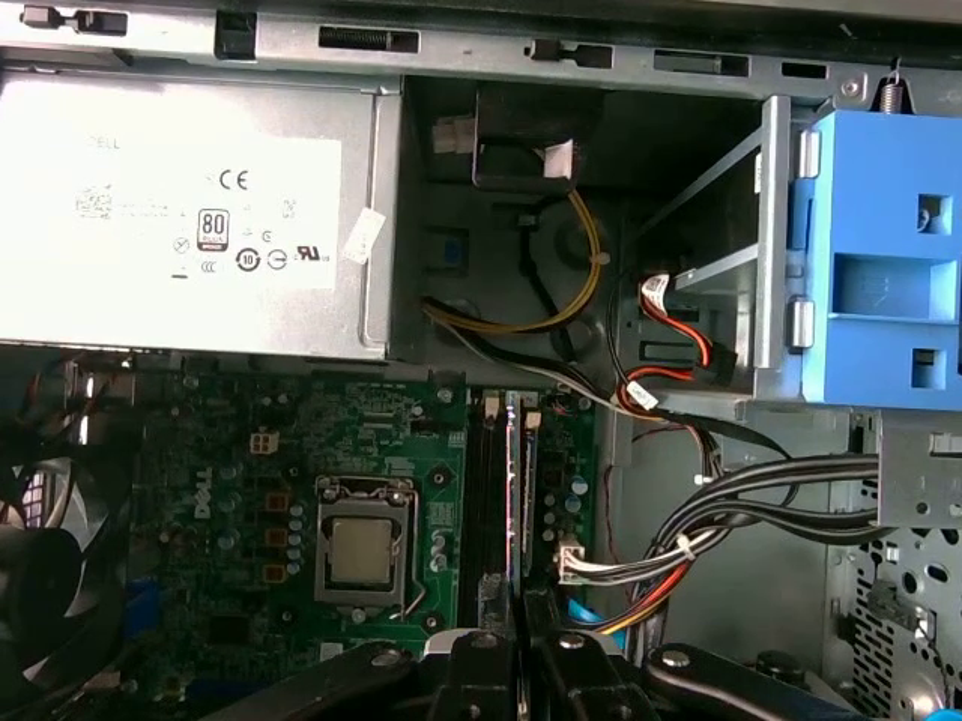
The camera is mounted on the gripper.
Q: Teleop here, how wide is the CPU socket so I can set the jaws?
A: 4.6 centimetres
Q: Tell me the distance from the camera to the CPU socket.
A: 30.4 centimetres
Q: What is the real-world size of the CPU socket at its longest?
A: 6.6 centimetres
